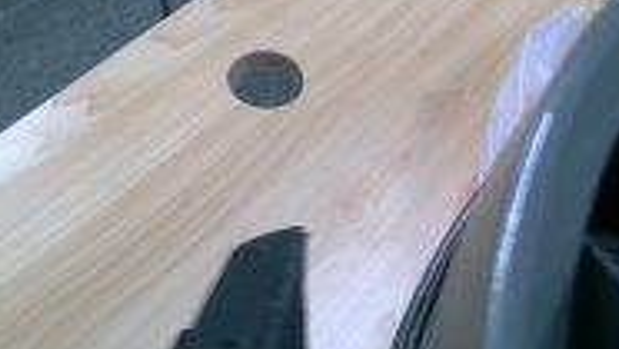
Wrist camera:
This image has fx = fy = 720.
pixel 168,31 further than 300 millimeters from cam yes
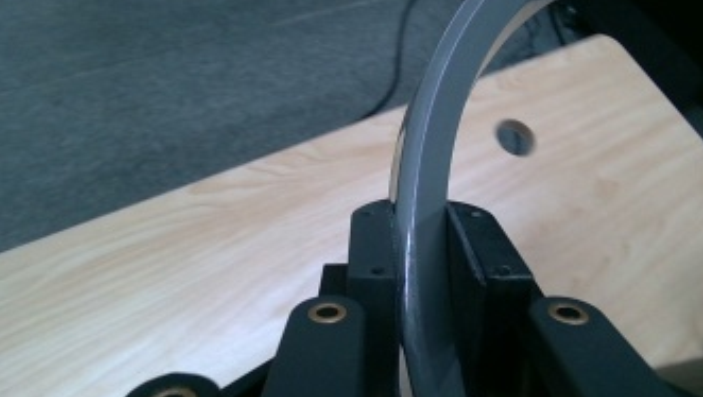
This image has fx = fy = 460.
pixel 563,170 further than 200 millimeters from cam yes
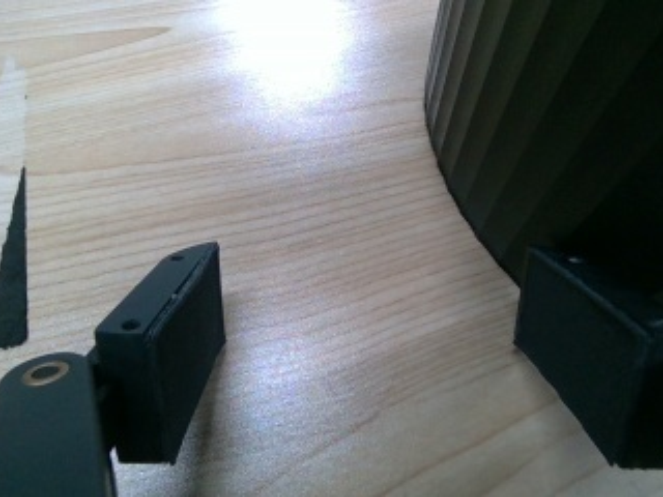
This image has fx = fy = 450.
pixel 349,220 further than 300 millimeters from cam no
